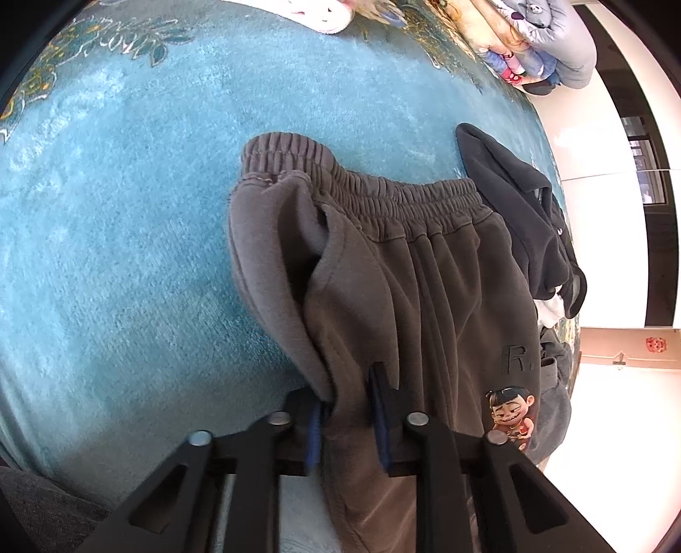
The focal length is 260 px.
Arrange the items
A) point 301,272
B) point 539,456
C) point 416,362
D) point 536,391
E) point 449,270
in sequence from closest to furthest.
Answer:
point 301,272
point 416,362
point 449,270
point 536,391
point 539,456

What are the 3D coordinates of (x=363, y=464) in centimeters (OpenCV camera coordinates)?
(1.1, 8.9, 12.1)

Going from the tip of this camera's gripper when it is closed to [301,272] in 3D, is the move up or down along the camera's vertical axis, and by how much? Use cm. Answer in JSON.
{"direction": "up", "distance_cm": 4.6}

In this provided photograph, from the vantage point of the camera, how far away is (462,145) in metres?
0.250

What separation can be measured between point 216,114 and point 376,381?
16.3 cm

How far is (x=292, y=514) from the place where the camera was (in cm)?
13.3

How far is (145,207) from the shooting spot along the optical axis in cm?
9.4

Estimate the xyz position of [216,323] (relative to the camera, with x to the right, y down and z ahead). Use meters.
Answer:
(-0.062, 0.012, 0.116)

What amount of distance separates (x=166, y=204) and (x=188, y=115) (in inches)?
2.25

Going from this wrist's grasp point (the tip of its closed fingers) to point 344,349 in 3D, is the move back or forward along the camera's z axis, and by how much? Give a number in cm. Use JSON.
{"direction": "back", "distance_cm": 2.4}

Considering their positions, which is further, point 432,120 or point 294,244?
point 432,120

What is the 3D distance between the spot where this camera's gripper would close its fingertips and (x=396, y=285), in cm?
5.5

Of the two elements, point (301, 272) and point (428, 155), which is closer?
point (301, 272)

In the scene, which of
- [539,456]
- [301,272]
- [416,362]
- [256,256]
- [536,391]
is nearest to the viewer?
[256,256]

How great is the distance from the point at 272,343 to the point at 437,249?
0.128 metres

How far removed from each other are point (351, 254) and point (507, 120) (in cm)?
63.5

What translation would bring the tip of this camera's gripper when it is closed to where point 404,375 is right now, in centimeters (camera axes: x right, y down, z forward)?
(3.5, 0.9, 1.2)

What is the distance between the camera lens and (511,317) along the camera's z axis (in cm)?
20.3

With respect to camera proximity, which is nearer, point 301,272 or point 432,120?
point 301,272

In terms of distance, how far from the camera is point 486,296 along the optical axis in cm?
20.6

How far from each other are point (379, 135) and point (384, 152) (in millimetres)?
16

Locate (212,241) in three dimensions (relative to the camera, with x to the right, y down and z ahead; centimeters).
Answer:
(-6.4, -2.8, 11.5)

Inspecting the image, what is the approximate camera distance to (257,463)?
0.183 feet

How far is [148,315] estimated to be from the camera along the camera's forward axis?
9.6cm

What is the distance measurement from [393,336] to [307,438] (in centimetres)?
6.4

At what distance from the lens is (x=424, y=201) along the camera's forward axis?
0.585 feet

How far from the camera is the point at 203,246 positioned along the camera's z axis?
113mm
